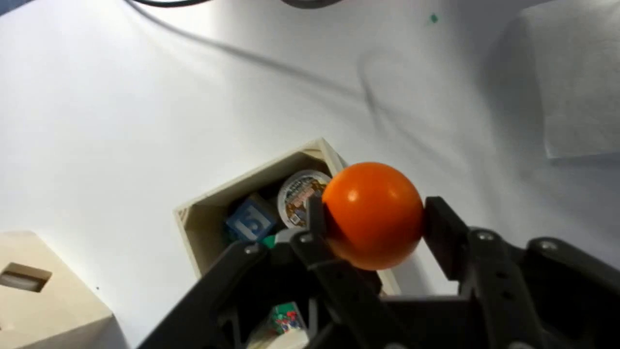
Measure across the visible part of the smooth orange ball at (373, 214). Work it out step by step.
Real size ≈ 4.8 cm
Edges: (367, 162), (381, 269)
Size in the image = √((381 - 367)² + (269 - 162)²) = 108 px
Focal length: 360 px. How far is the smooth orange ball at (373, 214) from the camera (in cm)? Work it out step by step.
Distance = focal length · real size / size in the image = 360 · 4.8 / 108 = 16.0 cm
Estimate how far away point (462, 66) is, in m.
0.295
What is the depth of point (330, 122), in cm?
31.8
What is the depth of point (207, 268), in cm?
27.4
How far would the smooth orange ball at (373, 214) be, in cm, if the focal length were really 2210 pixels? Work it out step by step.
Distance = focal length · real size / size in the image = 2210 · 4.8 / 108 = 98.2 cm
